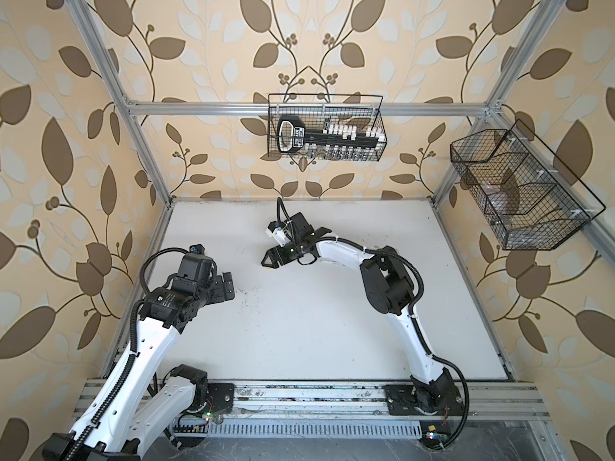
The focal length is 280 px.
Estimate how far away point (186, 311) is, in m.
0.508
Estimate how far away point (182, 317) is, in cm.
51.1
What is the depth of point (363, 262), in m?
0.628
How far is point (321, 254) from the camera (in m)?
0.781
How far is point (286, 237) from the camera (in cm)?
94.1
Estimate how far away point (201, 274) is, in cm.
58.3
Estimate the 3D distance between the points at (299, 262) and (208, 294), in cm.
36.0
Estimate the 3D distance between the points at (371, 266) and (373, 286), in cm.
4.5
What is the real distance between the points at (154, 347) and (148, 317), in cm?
5.4
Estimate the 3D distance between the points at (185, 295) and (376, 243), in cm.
78.6
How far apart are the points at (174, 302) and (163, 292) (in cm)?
3.5
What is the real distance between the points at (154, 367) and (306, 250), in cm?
45.4
